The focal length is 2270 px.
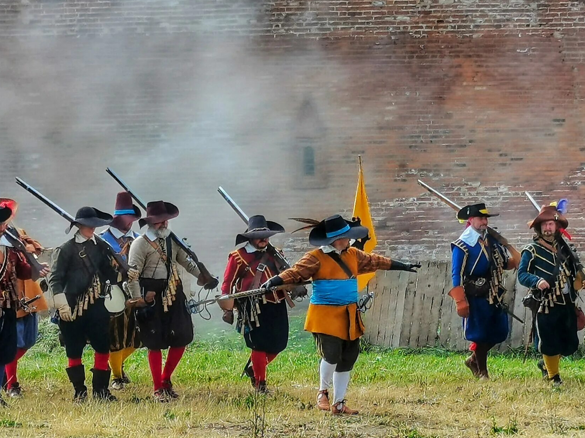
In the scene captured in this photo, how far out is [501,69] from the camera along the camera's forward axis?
31.2 meters

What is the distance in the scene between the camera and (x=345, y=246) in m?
18.0

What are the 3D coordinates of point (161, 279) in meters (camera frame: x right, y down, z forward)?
(-1.16, 0.53, 20.07)

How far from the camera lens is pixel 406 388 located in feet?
67.2

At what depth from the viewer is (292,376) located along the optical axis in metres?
22.3

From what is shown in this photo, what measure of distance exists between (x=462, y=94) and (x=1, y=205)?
12103 mm

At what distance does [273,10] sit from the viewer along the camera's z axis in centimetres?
3187

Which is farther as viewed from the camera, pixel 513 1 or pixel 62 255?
pixel 513 1

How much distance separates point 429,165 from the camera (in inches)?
1232

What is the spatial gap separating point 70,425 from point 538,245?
20.5 feet

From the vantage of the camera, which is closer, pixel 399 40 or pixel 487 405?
pixel 487 405

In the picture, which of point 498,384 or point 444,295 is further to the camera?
point 444,295

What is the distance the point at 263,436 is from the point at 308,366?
9178mm

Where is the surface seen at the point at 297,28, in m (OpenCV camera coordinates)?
(0.07, -2.67, 31.79)

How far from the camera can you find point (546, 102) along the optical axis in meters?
31.1

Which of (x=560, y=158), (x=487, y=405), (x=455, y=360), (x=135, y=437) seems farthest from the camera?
(x=560, y=158)

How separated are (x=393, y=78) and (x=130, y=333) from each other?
37.7 ft

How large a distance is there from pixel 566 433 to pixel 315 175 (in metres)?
16.1

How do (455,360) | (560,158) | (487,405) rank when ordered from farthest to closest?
(560,158)
(455,360)
(487,405)

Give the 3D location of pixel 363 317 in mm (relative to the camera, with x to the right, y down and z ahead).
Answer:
(880, 1212, 28003)

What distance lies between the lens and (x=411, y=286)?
28149 mm

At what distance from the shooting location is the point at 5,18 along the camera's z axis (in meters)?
32.6

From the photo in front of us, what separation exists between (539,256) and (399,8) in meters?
11.3
